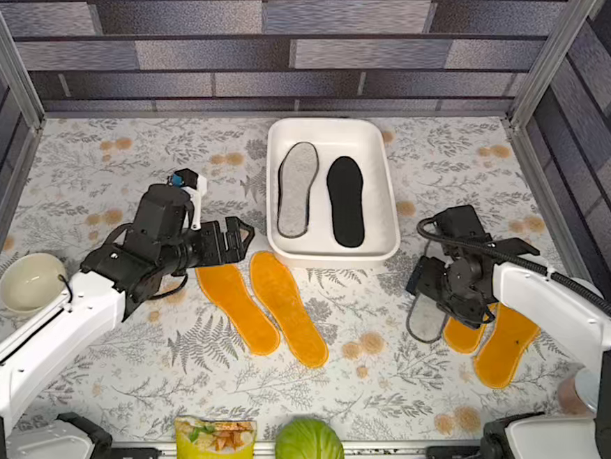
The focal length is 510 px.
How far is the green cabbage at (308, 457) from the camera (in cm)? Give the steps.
Real size ≈ 10.1 cm
Opposite edges: (273, 457), (344, 457)
Size in the image = 344 - 273 = 71 px
Depth = focal length · real size / size in the image = 510 · 10.1 / 71 = 72.5 cm
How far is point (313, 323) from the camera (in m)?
0.91
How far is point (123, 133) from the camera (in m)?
1.21
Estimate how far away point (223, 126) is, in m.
1.22
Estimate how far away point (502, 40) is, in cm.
112.8
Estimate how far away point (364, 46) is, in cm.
113.6
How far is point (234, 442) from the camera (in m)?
0.76
